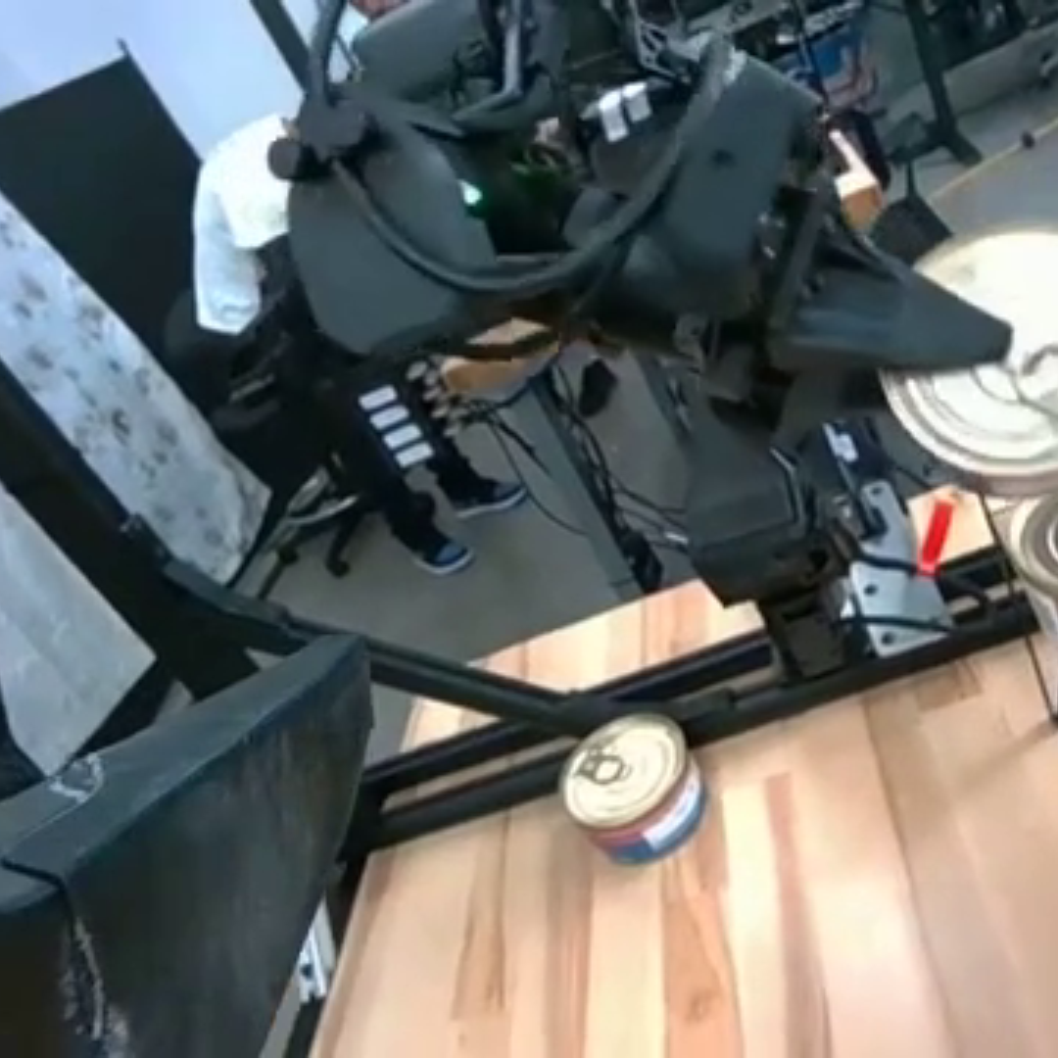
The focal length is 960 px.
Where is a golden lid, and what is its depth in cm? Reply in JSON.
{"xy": [1041, 351], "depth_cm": 30.3}
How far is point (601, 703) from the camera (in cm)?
65.0
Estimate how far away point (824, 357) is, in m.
0.305
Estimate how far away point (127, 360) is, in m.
3.456
